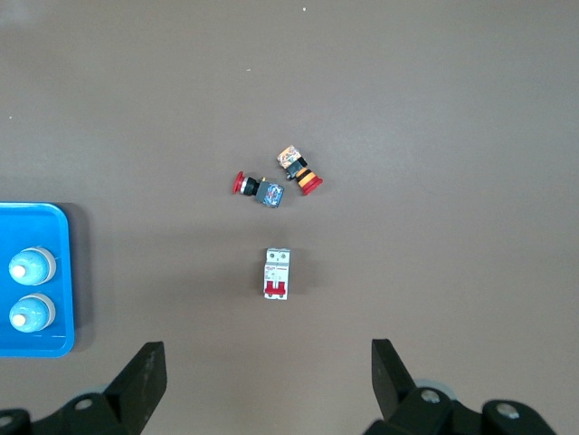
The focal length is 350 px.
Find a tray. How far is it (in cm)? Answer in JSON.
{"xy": [29, 224], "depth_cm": 59.2}
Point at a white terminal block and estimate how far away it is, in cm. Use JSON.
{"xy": [276, 272], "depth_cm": 52.9}
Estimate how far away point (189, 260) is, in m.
0.595
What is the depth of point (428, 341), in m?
0.600
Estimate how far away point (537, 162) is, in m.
0.562
